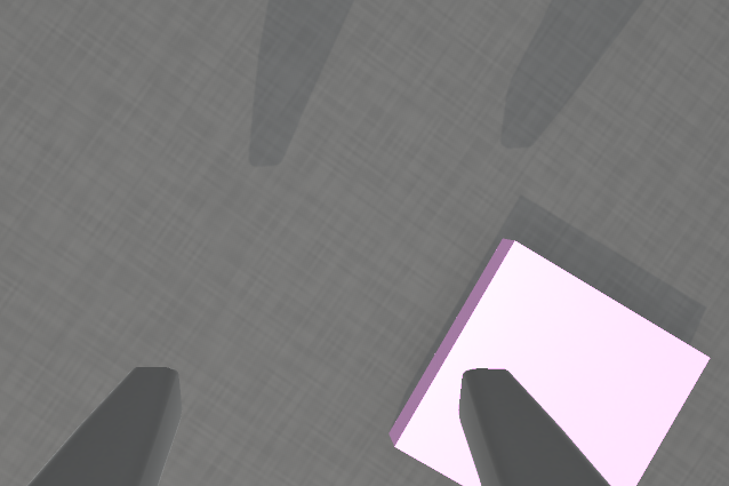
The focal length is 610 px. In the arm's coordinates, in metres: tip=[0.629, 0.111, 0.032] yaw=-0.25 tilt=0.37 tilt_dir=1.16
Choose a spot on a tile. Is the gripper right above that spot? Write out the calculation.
Tile: at (560, 361)
Going straight down, the gripper lands at: (311, 341)
Error right in the picture ≈ 0.055 m
Error up in the picture ≈ -0.004 m
Picture right, in the arm's axes = (cos(yaw), sin(yaw)) = (cos(-0.25), sin(-0.25)) = (0.969, -0.247)
Picture up, in the arm's axes = (-sin(yaw), cos(yaw)) = (0.247, 0.969)
Move = error right * picture right + error up * picture up = 0.055 * (0.969, -0.247) + (-0.004) * (0.247, 0.969) = (0.052, -0.017) m
Goal = tip + move = (0.629, 0.111) + (0.052, -0.017) = (0.681, 0.094) m
Distance to move = sqrt(0.052^2 + (-0.017)^2) = 0.055 m
Lined up (within 0.02 m)? 0.055 >= 0.02, so no
